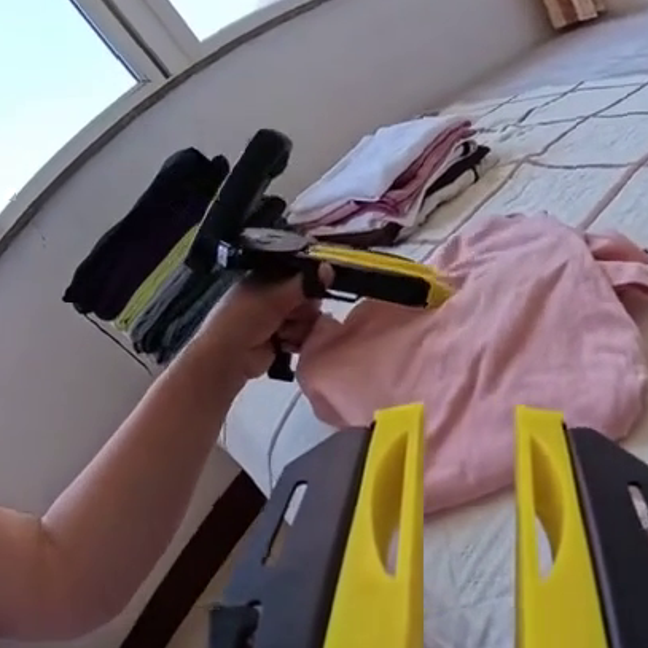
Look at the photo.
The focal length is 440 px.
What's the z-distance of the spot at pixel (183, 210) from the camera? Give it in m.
0.936 m.
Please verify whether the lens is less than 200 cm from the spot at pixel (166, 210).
Yes.
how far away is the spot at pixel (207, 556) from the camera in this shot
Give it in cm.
156.2 cm.
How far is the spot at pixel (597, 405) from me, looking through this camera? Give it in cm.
23.6 cm.
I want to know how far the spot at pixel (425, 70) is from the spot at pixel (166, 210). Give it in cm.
122.0 cm.
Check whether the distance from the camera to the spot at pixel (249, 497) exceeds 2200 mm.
No.
